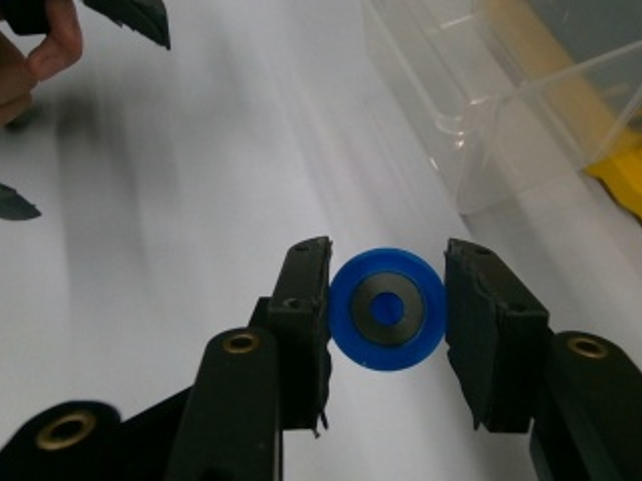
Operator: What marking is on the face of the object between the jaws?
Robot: A dark grey ring
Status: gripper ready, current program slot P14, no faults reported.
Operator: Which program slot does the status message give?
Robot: P14
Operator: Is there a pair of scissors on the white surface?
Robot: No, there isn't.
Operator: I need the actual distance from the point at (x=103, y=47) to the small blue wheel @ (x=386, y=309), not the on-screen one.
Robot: In the real scene, the point at (x=103, y=47) and the small blue wheel @ (x=386, y=309) are separated by 12.2 inches, point to point.
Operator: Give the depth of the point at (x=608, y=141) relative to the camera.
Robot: The range from the camera to the point at (x=608, y=141) is 7.2 inches.
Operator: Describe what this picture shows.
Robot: A black two-jaw gripper holds a round blue object with a dark ring over a white surface, with a clear plastic container at the upper right and part of a hand at the upper left.
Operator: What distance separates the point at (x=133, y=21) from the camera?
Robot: The distance between the camera and the point at (x=133, y=21) comes out to 7.7 inches.
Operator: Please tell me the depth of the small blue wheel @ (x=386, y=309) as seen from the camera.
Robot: In camera coordinates, the small blue wheel @ (x=386, y=309) has a depth of 3.3 inches.
